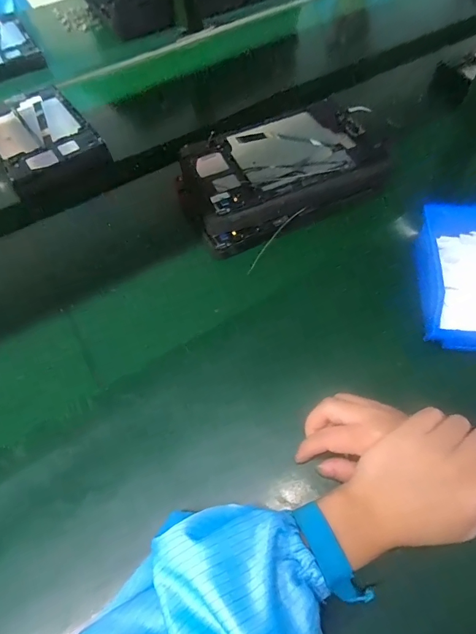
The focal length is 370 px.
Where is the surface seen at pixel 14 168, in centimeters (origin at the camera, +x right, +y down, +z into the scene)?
(-33.8, -22.4, 56.0)

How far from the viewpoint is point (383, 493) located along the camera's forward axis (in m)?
0.270

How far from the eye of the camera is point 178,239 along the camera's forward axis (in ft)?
2.061

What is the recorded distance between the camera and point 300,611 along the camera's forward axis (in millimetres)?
235

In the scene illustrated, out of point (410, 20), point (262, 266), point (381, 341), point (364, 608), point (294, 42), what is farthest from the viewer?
point (410, 20)

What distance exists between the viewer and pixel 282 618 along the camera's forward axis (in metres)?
0.229

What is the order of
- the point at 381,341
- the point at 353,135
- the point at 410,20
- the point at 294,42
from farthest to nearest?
the point at 410,20 > the point at 294,42 > the point at 381,341 > the point at 353,135

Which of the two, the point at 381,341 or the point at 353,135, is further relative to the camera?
the point at 381,341

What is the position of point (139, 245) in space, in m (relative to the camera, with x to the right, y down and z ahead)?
(-0.165, -0.120, 0.620)

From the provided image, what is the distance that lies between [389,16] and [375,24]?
53 mm

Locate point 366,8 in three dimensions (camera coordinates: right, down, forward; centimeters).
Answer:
(40.1, -96.4, 115.6)

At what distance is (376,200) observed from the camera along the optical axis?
469mm

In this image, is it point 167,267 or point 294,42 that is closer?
point 167,267

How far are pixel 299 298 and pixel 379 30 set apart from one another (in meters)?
1.096

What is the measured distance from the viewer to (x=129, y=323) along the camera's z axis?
25.81 inches

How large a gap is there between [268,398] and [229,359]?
0.346 feet

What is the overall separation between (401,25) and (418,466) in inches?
53.12

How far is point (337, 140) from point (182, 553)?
0.506 m

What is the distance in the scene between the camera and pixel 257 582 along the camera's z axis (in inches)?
9.01

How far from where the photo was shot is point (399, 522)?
0.262m

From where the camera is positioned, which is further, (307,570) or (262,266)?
(262,266)

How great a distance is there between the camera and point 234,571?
9.22 inches

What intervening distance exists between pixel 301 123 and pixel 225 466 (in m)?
0.585
